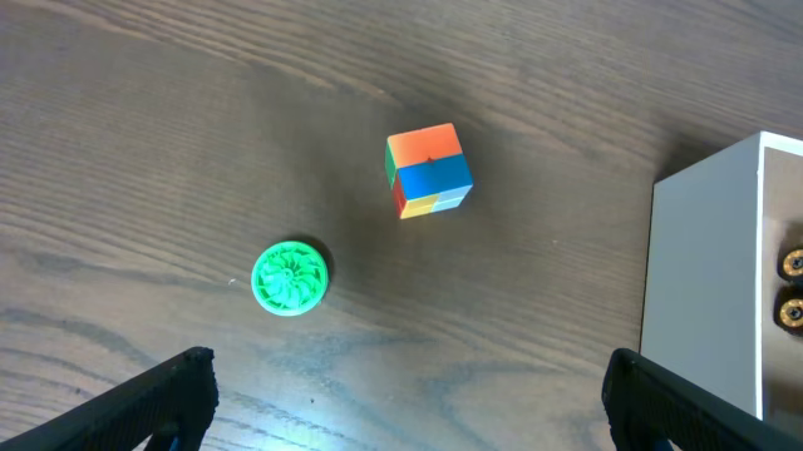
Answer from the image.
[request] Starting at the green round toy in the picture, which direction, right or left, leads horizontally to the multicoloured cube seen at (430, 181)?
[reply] right
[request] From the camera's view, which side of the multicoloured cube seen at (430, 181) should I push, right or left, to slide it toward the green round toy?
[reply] right
